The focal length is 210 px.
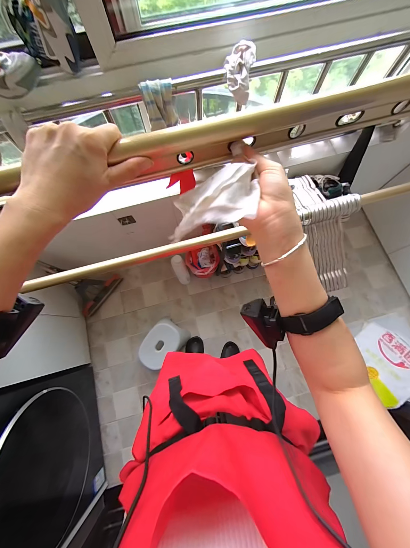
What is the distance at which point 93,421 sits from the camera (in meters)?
1.366

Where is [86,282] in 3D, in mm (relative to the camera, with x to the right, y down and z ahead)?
(-735, 55, 1308)

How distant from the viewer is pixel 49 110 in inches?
21.92

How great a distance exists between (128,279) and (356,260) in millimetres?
1607

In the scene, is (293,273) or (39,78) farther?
(39,78)

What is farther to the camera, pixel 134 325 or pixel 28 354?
pixel 134 325

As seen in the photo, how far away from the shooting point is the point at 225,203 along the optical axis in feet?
0.735

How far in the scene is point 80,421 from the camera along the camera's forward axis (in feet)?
4.423

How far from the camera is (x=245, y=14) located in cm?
57.1

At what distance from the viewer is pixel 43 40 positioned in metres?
0.458

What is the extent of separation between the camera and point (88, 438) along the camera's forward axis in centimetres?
117.3

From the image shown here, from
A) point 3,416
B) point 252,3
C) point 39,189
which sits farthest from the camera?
point 3,416

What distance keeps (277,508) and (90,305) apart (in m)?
1.500

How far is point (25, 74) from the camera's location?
1.567 feet

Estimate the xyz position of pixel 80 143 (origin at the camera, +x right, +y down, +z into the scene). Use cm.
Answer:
(-11.0, -11.5, 18.7)

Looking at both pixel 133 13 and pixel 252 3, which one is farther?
pixel 252 3

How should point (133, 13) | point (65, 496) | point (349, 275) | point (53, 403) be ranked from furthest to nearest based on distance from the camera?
point (349, 275)
point (53, 403)
point (65, 496)
point (133, 13)

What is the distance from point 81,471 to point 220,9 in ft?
6.034

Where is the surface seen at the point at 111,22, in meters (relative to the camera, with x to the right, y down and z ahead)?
(-0.214, -0.577, 0.485)

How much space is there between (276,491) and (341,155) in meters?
1.185

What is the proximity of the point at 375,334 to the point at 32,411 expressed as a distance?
1.947 meters

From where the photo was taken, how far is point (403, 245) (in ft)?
4.339

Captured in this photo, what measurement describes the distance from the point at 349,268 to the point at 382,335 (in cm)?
49.3
